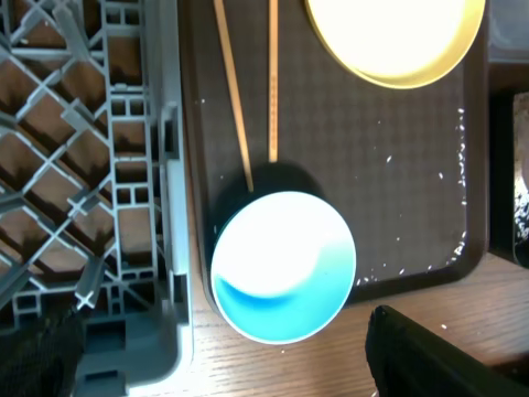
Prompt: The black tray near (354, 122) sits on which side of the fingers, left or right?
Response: right

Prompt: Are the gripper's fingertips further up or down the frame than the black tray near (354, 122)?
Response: down

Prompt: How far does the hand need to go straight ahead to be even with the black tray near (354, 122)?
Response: ~0.257 m

